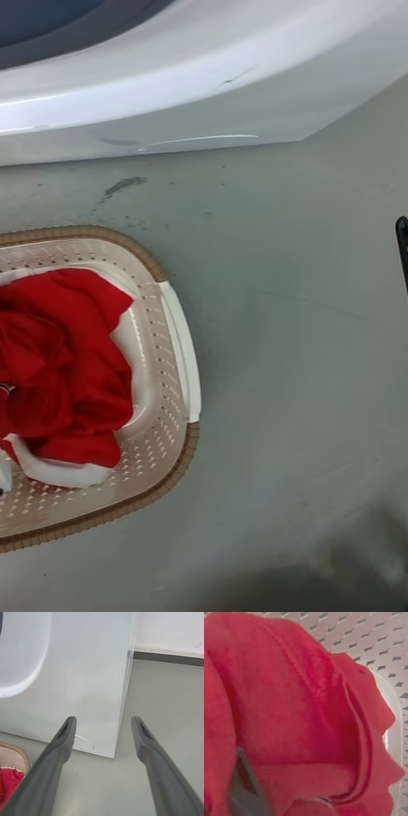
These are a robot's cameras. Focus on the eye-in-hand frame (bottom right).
Q1. Which one is closer to the lens, the spot at pixel (x=334, y=634) or the spot at pixel (x=384, y=665), in this image?
A1. The spot at pixel (x=334, y=634)

Q2. Assess if the spot at pixel (x=383, y=674) is at a larger distance from the camera than the spot at pixel (x=379, y=635). Reply YES or NO.
A2. YES

Q3. Let me check the distance from the spot at pixel (x=379, y=635) to the spot at pixel (x=334, y=634). Give it in cm.
A3. 2.8 cm

Q4. Using depth, how far is the spot at pixel (x=383, y=674) from the spot at pixel (x=384, y=665)? Give it in cm.
A4. 1.3 cm

